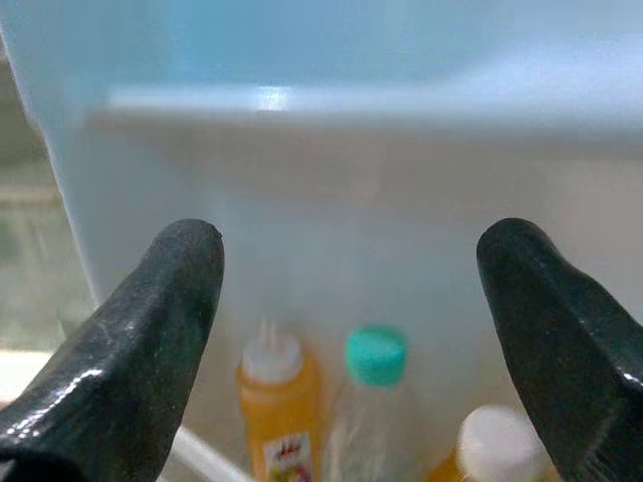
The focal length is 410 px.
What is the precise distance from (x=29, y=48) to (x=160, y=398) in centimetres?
20.6

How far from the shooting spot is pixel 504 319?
88 millimetres

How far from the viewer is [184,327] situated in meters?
0.075

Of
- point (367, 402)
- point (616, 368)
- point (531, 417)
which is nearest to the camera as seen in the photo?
point (616, 368)

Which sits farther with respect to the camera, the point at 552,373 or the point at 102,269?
the point at 102,269

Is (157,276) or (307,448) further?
(307,448)

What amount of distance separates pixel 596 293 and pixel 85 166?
233 mm

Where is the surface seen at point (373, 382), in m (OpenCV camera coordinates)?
(0.024, 0.062, 0.175)

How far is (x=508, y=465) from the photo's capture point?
0.477 feet

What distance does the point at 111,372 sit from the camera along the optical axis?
5.6cm

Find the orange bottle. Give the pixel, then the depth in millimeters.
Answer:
(276,403), 236 millimeters

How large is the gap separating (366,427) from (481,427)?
0.068 meters

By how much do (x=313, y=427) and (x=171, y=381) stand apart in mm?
194

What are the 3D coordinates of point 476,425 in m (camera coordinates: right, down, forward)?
(0.057, 0.068, 0.146)

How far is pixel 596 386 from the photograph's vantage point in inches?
2.38

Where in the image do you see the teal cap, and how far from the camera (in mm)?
(375, 357), 171 mm

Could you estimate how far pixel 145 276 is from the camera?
72 millimetres

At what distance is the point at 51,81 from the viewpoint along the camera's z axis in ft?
0.655

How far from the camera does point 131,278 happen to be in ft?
0.236
